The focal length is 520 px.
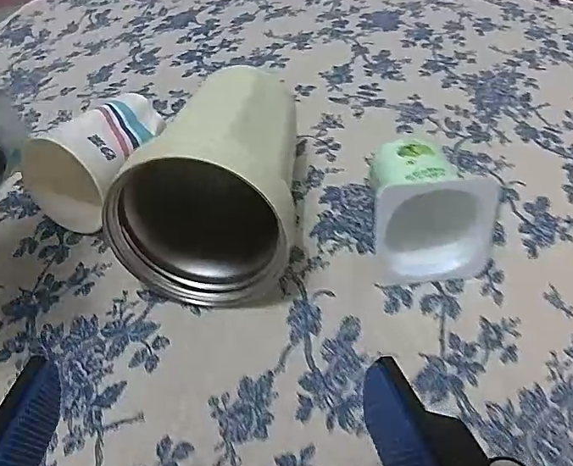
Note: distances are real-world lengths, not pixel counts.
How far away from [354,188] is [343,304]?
9.1 cm

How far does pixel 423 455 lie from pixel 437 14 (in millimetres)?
553

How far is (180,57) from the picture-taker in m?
0.488

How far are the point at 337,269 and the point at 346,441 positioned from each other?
0.326ft

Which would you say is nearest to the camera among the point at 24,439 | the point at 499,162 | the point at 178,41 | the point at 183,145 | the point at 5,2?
the point at 24,439

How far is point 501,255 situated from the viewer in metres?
0.283

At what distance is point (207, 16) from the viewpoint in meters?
0.563

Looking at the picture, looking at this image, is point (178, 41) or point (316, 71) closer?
point (316, 71)

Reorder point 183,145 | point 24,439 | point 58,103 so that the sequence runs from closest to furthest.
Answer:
1. point 24,439
2. point 183,145
3. point 58,103

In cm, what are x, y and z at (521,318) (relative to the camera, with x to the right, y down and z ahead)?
(12.4, 4.4, 25.1)

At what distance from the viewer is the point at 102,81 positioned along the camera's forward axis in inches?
18.45

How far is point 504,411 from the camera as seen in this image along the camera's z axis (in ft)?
0.710

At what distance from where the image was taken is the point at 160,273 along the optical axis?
269 mm

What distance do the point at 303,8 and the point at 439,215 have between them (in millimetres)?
394

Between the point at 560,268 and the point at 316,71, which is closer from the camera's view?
the point at 560,268

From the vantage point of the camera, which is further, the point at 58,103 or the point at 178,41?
the point at 178,41

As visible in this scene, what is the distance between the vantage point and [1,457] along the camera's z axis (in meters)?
0.074

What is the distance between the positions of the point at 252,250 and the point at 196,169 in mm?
52

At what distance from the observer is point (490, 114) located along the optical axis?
380 mm

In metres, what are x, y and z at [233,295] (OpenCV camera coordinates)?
(-0.027, 0.032, 0.266)

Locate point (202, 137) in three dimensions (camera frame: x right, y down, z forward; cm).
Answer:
(-3.7, -4.3, 23.0)

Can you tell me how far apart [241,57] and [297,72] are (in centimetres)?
6.5

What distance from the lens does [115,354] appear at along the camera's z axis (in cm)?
25.1
